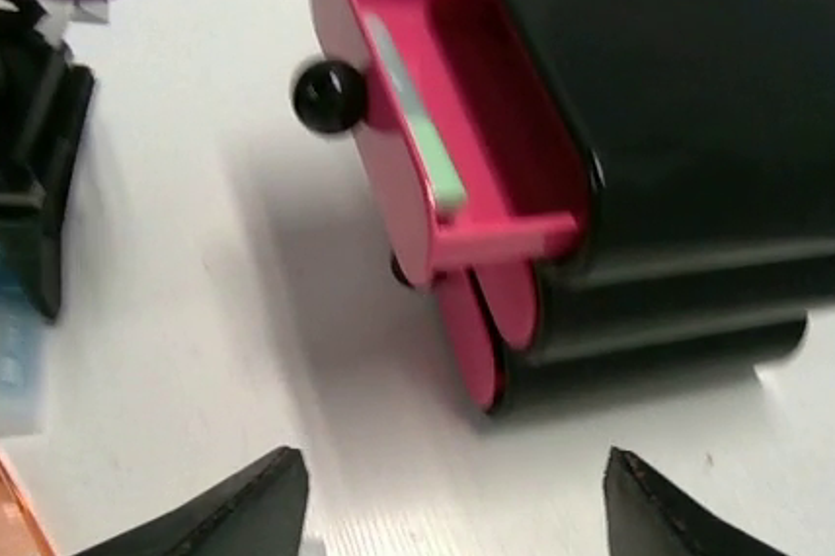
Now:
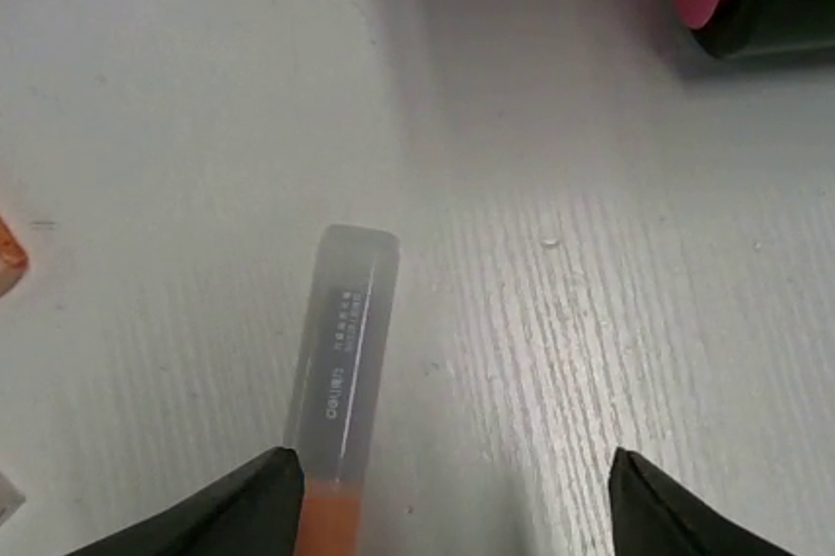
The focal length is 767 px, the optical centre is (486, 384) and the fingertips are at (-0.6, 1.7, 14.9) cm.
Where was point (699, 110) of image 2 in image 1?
[491, 449]
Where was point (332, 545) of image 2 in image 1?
out of view
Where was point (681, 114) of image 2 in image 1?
[481, 453]
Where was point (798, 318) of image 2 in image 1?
out of view
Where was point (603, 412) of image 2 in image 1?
out of view
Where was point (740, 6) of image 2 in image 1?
[505, 396]
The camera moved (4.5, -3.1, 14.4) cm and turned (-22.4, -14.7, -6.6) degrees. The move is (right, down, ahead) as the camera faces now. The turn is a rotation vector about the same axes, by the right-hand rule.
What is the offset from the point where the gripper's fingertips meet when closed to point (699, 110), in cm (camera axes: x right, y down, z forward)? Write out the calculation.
Match in image 1: (491, 449)
Lens distortion: small, but there's too little parallax to triangulate reliably
Depth ~ 23.8 cm
Right of the camera = (x - centre x) * depth / focal length = (699 - 486) * 23.8 / 767 = 6.6 cm
Down from the camera = (y - centre y) * depth / focal length = (110 - 384) * 23.8 / 767 = -8.5 cm
From the fingertips = (right, down, depth) - fingertips = (6.6, -8.5, 23.8) - (-0.6, 1.7, 14.9) = (7.2, -10.2, 8.9) cm
Between the fingers? no
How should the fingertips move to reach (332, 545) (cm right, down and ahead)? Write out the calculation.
Match in image 1: out of view, so can't triangulate
Depth ~ 20.3 cm
Right of the camera = (x - centre x) * depth / focal length = (332 - 486) * 20.3 / 767 = -4.1 cm
Down from the camera = (y - centre y) * depth / focal length = (545 - 384) * 20.3 / 767 = 4.3 cm
From the fingertips = (right, down, depth) - fingertips = (-4.1, 4.3, 20.3) - (-0.6, 1.7, 14.9) = (-3.5, 2.6, 5.4) cm
Between the fingers? no
